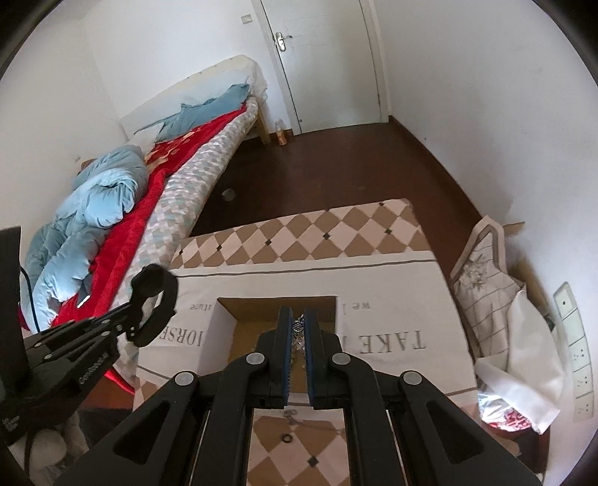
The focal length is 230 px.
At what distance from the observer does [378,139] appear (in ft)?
5.41

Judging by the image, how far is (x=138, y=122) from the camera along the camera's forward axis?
1691 mm

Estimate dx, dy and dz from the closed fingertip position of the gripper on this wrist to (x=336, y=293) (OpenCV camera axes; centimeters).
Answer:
(6.1, 2.6, 23.3)

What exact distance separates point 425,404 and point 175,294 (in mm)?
181

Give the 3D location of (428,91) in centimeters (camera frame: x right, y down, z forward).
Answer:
(77.8, -96.7, 94.0)

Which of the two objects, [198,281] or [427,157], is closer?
[198,281]

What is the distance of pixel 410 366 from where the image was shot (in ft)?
0.84

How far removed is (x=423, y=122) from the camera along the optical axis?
3.884 feet

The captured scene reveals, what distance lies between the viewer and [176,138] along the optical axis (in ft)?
4.79

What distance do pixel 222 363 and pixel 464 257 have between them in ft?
2.23

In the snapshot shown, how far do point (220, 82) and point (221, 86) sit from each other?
0.04 m

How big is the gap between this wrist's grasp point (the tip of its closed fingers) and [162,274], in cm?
12.0

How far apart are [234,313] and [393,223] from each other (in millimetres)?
339

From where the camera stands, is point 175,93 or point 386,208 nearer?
point 386,208

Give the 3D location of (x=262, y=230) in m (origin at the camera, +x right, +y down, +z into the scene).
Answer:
(-0.075, -0.052, 0.502)

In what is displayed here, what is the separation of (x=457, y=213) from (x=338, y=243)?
959mm

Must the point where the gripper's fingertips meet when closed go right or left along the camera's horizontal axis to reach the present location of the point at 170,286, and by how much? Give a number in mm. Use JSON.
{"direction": "left", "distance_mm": 103}

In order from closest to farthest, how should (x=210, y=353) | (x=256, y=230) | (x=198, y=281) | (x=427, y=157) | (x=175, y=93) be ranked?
(x=210, y=353) → (x=198, y=281) → (x=256, y=230) → (x=427, y=157) → (x=175, y=93)

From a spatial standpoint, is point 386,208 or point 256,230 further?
point 256,230

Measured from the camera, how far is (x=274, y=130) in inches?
78.59

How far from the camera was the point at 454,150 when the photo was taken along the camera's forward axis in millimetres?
916

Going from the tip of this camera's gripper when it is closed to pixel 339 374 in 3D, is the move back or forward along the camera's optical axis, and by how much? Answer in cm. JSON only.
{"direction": "back", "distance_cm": 6.2}

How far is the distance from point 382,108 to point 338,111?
1.434ft

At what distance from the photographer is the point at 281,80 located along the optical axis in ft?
5.24

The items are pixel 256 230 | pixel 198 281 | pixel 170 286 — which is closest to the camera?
pixel 170 286

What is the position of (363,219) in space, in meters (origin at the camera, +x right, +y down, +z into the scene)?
(0.135, -0.071, 0.452)

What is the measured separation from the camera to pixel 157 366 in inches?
13.21
